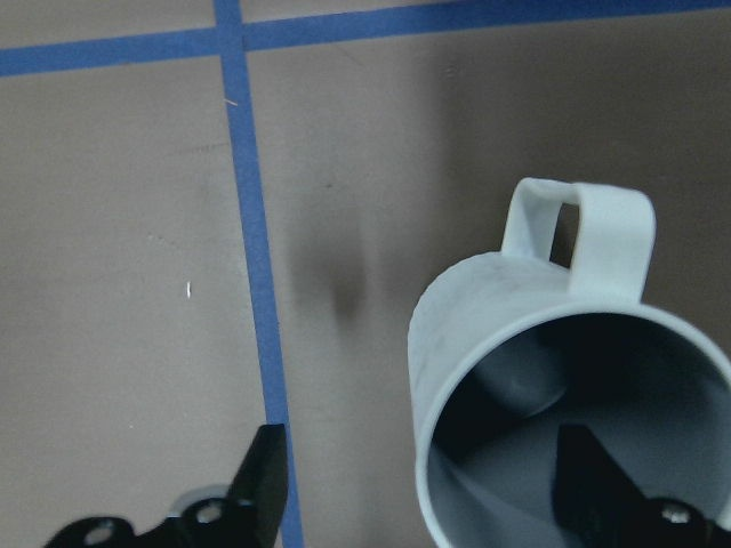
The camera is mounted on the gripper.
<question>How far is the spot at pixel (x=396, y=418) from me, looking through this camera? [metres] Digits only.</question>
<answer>0.235</answer>
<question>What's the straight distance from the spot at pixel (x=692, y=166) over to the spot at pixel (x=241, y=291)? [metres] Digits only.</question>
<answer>0.188</answer>
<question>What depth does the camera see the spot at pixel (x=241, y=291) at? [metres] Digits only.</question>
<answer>0.222</answer>
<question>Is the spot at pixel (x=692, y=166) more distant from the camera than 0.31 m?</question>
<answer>nope</answer>
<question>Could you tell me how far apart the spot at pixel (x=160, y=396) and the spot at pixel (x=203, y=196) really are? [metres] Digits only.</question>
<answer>0.091</answer>
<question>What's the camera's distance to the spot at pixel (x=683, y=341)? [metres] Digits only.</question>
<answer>0.135</answer>
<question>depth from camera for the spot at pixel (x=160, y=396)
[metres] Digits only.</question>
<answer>0.234</answer>
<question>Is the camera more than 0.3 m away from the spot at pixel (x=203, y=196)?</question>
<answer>nope</answer>
